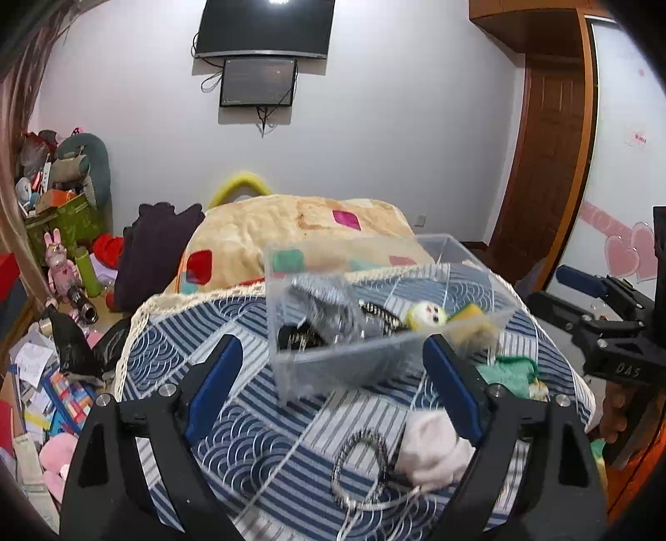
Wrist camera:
the depth at the spot at pixel (320, 368)? Measure in m. Return JSON. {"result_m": 0.18}
Please tell me whether the spot at pixel (310, 175) or the spot at pixel (480, 349) is farther from the camera. Return JSON. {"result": "spot at pixel (310, 175)"}
What's the depth to the spot at pixel (119, 210)? Measure in m. Return JSON. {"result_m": 1.16}
Is the spot at pixel (468, 177) nearer than 3.3 m to the camera or not? Return JSON. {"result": true}
